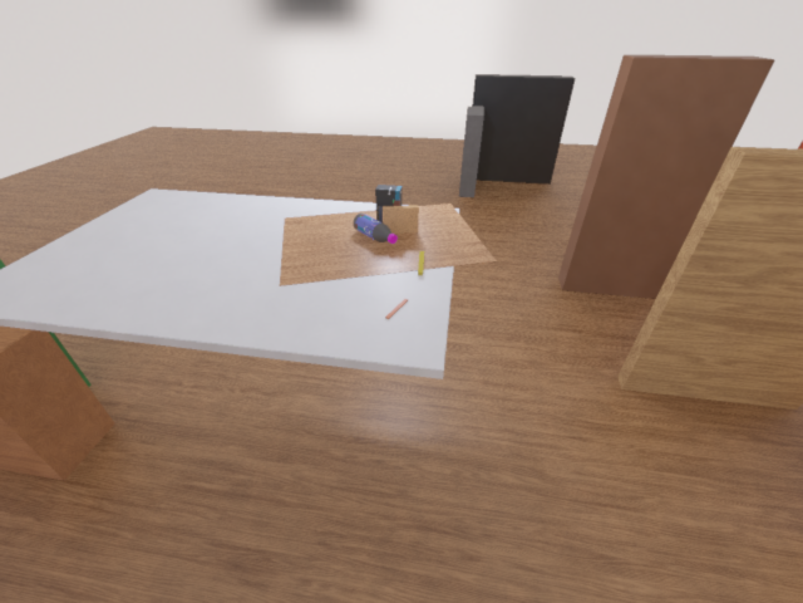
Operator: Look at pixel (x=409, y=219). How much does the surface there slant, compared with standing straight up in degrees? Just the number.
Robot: 0
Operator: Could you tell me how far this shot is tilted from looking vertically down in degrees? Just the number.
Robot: 53
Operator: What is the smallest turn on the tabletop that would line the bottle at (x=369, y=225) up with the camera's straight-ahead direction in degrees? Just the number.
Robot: 42
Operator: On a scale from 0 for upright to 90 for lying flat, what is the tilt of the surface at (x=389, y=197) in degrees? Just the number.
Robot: 0
